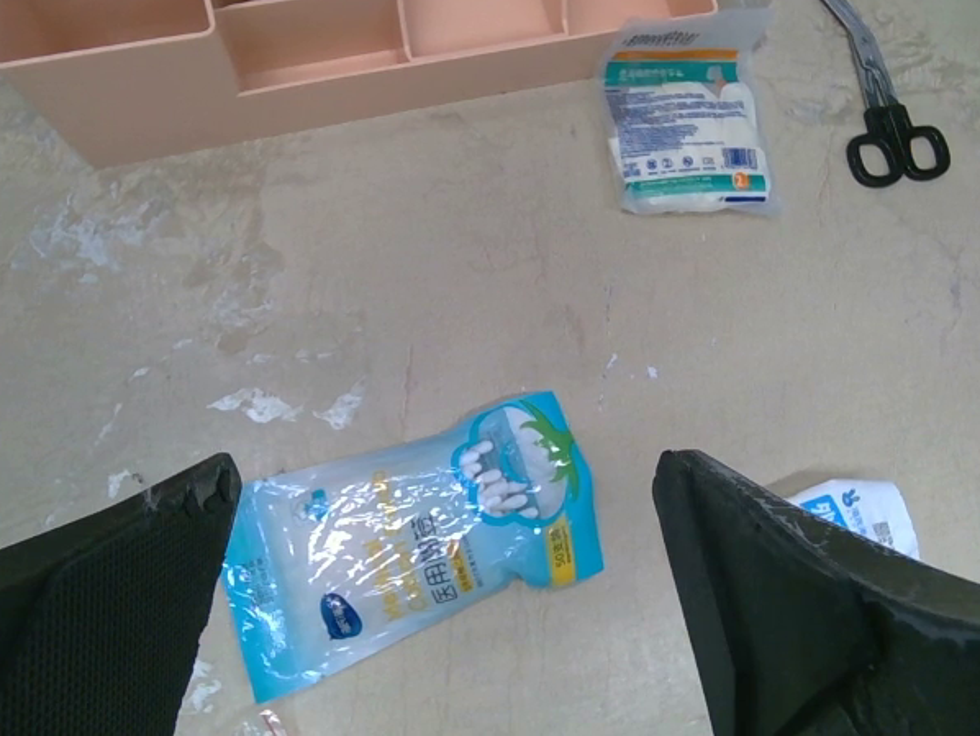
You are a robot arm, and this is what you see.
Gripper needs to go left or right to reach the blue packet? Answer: Pretty sure it's left.
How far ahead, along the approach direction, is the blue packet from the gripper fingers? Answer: Roughly 7cm ahead of the tips.
